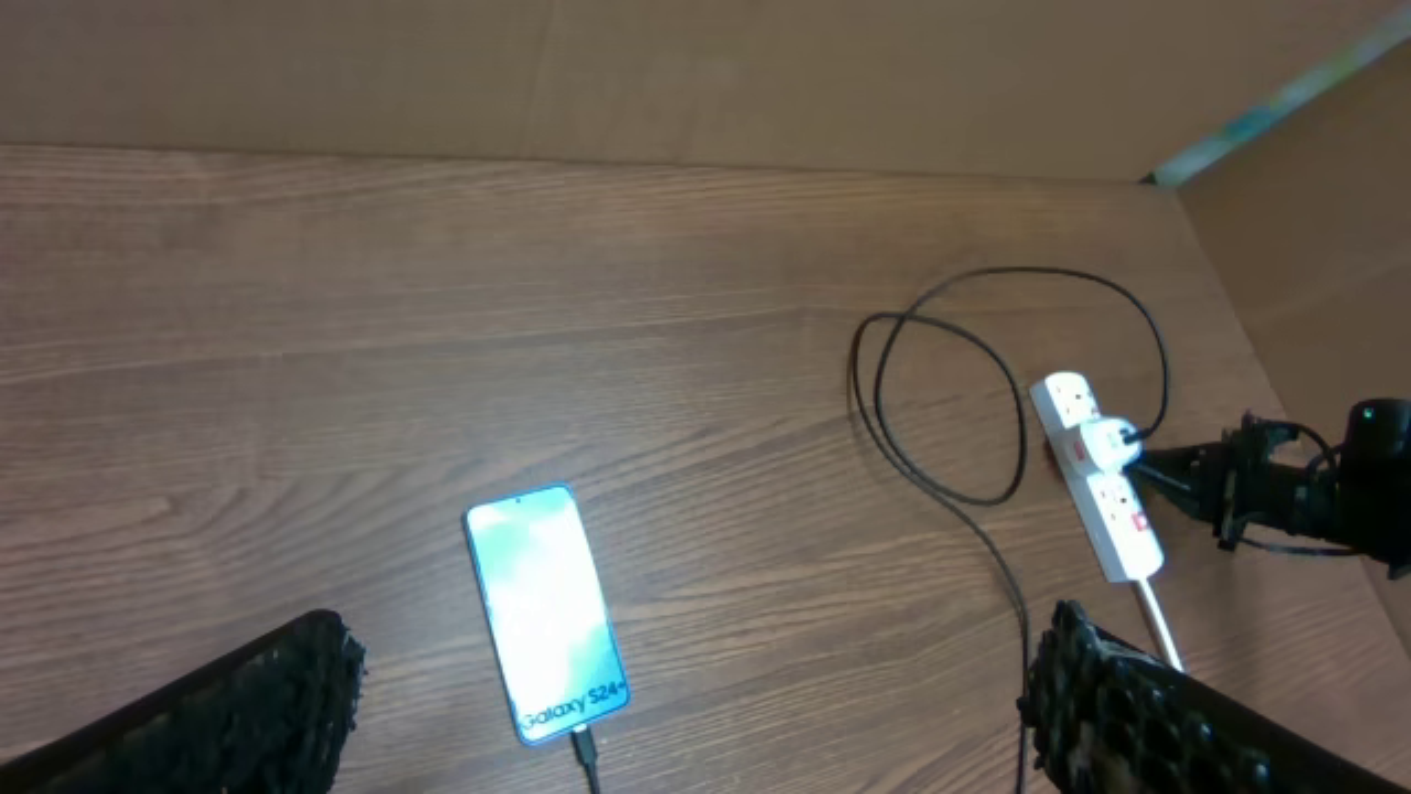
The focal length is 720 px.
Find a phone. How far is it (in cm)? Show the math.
Pixel: (545, 609)
Edges: (512, 497), (577, 724)
Size in the image = √((577 - 512)² + (724 - 497)²) = 236 px
Physical size ≈ 15.5 cm
Distance = focal length × physical size / size in the image = 720 × 15.5 / 236 = 47.3 cm
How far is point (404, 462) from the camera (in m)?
0.489
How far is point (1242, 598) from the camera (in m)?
0.738
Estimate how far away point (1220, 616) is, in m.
0.717
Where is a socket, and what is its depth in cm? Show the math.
Pixel: (1065, 404)
Edges: (1066, 374), (1147, 574)
Size in the image = √((1147 - 1066)² + (574 - 374)²) = 216 px
Physical size ≈ 20.3 cm
Distance = focal length × physical size / size in the image = 720 × 20.3 / 216 = 67.7 cm
